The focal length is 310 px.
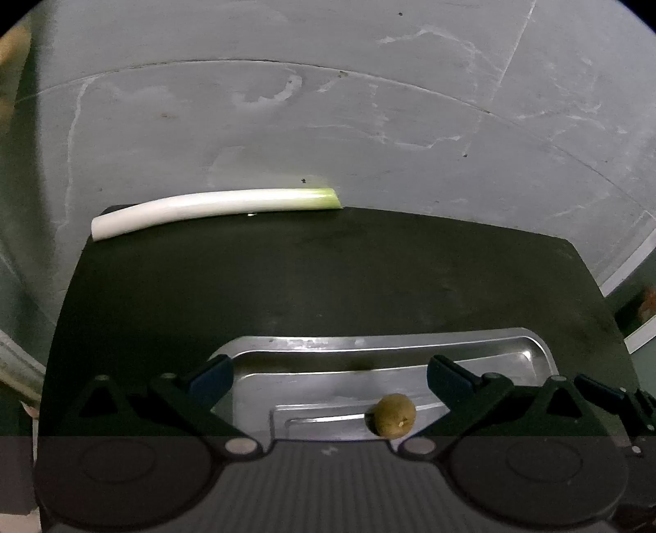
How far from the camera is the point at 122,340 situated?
0.572 ft

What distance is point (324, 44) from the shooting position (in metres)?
0.174

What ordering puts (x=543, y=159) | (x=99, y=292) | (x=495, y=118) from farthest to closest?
(x=543, y=159) > (x=495, y=118) > (x=99, y=292)

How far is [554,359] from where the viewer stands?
0.822ft

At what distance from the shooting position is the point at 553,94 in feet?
0.688

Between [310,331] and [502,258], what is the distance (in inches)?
10.04

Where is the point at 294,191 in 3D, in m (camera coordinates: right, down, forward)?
(-0.035, -0.085, 0.274)

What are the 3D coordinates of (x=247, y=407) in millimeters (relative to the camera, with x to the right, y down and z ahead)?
(-52, 77, 171)

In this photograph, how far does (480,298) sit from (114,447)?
0.983ft

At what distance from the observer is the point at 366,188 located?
0.969 feet

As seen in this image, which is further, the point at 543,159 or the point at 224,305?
the point at 543,159

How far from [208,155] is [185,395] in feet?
0.725

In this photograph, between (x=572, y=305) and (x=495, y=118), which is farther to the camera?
(x=572, y=305)

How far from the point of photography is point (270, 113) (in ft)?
0.706

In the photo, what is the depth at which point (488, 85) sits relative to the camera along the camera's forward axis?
0.209 m

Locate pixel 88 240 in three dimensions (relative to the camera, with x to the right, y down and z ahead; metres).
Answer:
(-0.226, -0.039, 0.213)

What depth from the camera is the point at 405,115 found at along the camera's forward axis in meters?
0.233

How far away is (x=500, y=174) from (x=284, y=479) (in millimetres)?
362

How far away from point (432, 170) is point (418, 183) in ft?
0.069

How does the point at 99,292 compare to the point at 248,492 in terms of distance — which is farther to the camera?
the point at 99,292

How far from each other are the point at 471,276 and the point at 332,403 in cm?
19.6

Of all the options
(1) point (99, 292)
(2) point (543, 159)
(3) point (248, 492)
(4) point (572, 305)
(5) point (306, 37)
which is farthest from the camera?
(4) point (572, 305)

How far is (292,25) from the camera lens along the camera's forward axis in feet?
0.518
